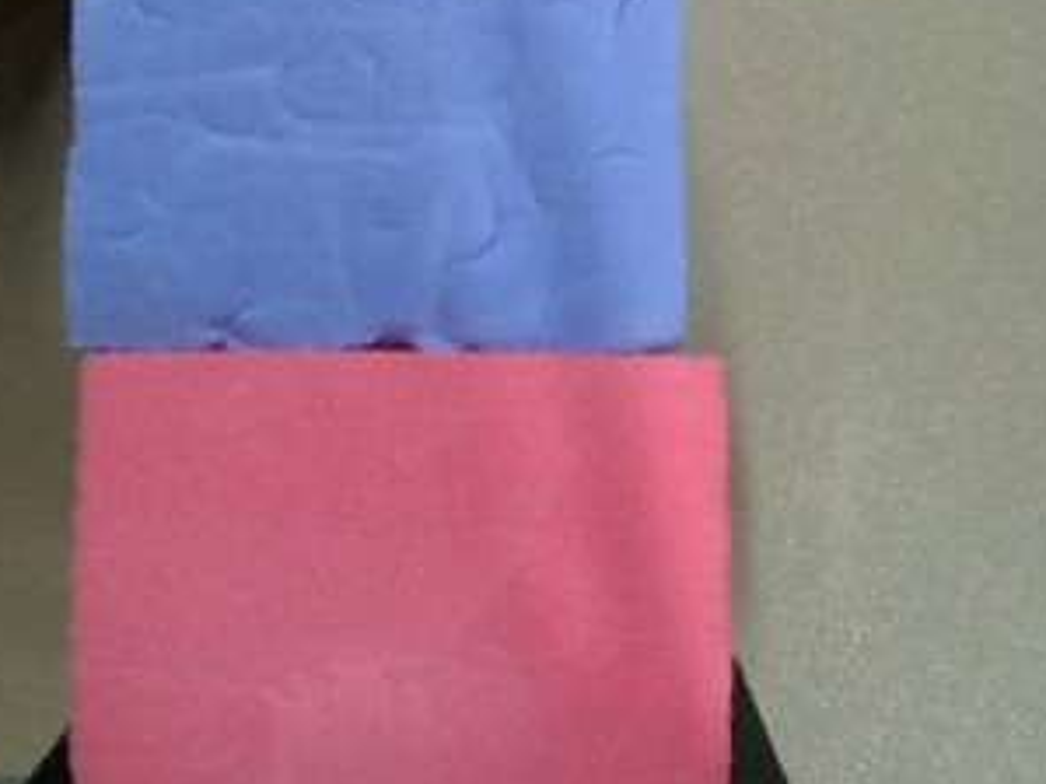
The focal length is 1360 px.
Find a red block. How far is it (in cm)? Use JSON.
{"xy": [404, 624], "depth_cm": 12.1}
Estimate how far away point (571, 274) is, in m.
0.12
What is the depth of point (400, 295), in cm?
12.4
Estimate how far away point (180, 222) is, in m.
0.12
